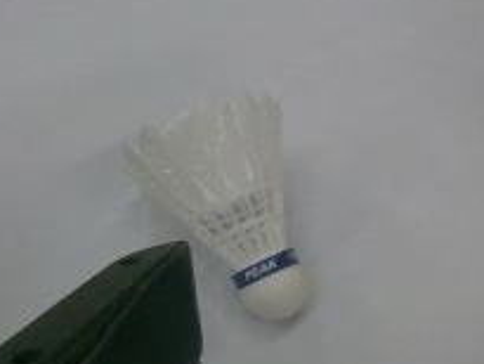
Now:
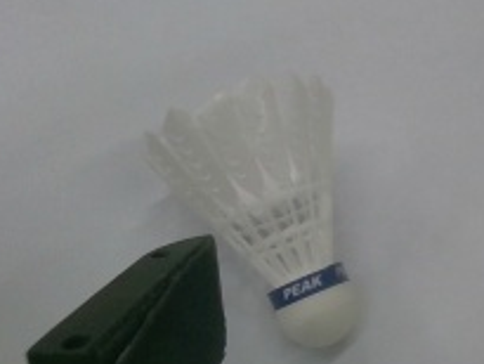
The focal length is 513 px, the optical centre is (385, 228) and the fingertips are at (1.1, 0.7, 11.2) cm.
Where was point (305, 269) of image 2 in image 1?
[262, 255]
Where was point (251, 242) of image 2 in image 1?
[215, 234]
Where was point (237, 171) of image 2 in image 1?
[201, 175]
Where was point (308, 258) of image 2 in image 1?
[264, 246]
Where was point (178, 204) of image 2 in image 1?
[151, 204]
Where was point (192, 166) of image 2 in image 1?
[163, 172]
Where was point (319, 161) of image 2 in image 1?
[271, 165]
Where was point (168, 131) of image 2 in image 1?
[142, 143]
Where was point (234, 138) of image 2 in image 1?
[198, 148]
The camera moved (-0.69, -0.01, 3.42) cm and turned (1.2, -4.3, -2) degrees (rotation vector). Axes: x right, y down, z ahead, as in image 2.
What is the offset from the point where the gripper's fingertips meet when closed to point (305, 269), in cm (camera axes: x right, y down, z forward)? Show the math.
Match in image 1: (262, 255)
Lens distortion: small
Corrected for the turn = (262, 255) rotated by (-1.2, 4.3, 2) degrees = (301, 262)
Disparity in y = 262 - 269 = -7 px, too small to triangulate
Depth ≈ 15.5 cm
Right of the camera = (x - centre x) * depth / focal length = (305 - 385) * 15.5 / 513 = -2.4 cm
Down from the camera = (y - centre y) * depth / focal length = (269 - 228) * 15.5 / 513 = 1.2 cm
Offset = (right, down, depth) - fingertips = (-2.4, 1.2, 15.5) - (1.1, 0.7, 11.2) = (-3.5, 0.5, 4.3) cm
Would the fingertips close on that exact spot? no
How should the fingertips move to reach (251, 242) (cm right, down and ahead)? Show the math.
Match in image 1: (215, 234)
Lens distortion: small
Corrected for the turn = (215, 234) rotated by (-1.2, 4.3, 2) degrees = (256, 239)
Disparity in x = 256 - 251 = 5 px, too small to triangulate
Depth ≈ 15.5 cm
Right of the camera = (x - centre x) * depth / focal length = (251 - 385) * 15.5 / 513 = -4.0 cm
Down from the camera = (y - centre y) * depth / focal length = (242 - 228) * 15.5 / 513 = 0.4 cm
Offset = (right, down, depth) - fingertips = (-4.0, 0.4, 15.5) - (1.1, 0.7, 11.2) = (-5.1, -0.3, 4.3) cm
Would the fingertips close on that exact spot? no
